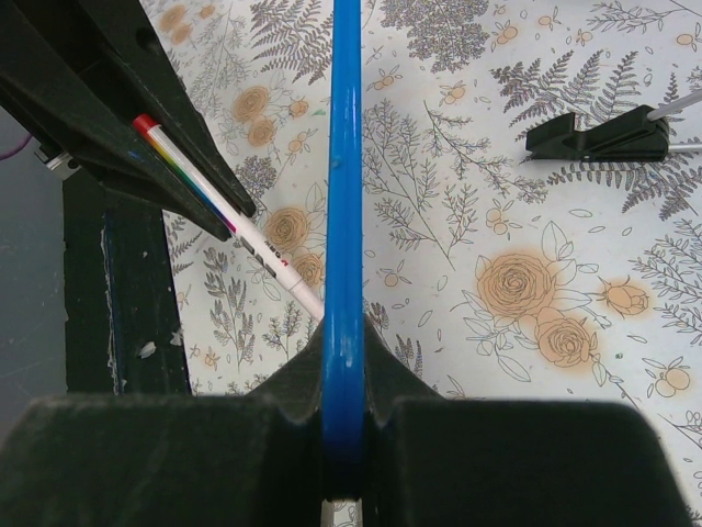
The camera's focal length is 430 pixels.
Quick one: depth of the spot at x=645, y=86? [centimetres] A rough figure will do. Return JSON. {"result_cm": 26}
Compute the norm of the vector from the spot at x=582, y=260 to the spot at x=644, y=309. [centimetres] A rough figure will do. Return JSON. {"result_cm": 4}
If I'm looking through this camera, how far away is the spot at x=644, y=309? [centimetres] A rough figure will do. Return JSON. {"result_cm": 22}
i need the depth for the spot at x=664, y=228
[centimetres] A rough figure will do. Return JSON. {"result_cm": 23}
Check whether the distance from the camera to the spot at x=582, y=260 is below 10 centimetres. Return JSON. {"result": false}
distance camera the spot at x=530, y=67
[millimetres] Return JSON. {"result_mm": 299}
